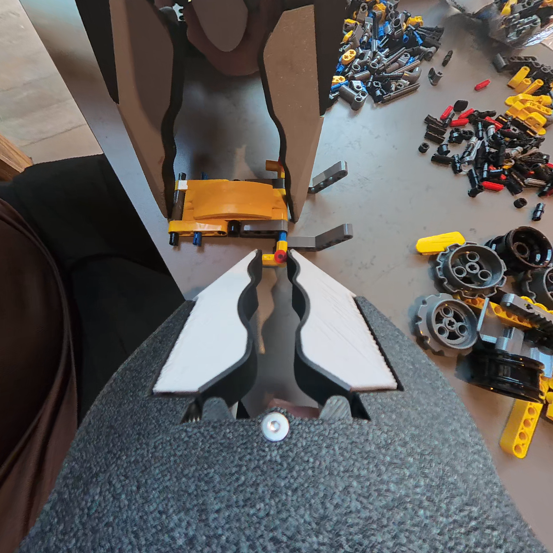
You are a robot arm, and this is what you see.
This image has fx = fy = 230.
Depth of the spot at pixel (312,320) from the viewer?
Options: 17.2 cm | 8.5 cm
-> 8.5 cm
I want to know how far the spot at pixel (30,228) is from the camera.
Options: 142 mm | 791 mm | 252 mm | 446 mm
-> 252 mm
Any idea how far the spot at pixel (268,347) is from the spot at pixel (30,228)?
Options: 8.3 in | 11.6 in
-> 11.6 in
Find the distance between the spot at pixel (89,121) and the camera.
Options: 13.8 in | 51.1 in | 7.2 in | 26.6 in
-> 7.2 in
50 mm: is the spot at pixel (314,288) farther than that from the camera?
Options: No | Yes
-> Yes
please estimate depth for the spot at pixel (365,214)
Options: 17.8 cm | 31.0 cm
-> 17.8 cm
